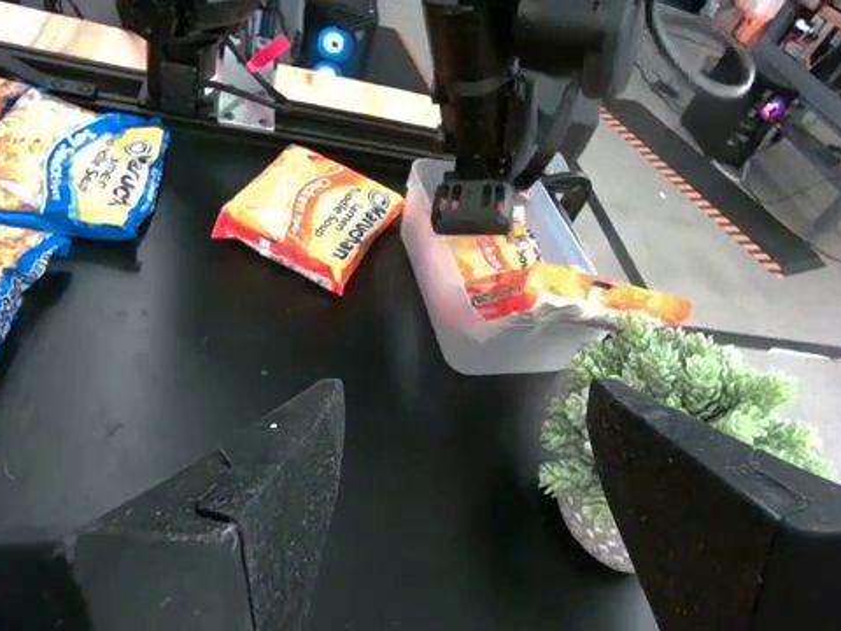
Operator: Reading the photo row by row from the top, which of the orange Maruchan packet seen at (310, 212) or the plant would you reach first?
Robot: the orange Maruchan packet
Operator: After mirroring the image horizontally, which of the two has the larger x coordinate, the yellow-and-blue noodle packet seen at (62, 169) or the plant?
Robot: the yellow-and-blue noodle packet
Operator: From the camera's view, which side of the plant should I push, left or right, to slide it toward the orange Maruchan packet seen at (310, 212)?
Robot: right
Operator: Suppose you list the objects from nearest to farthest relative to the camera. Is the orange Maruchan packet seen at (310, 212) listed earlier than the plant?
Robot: no
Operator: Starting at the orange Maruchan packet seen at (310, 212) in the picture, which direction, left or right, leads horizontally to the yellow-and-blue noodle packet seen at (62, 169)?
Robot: left
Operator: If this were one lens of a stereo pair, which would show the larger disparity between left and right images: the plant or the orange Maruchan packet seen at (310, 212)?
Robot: the plant
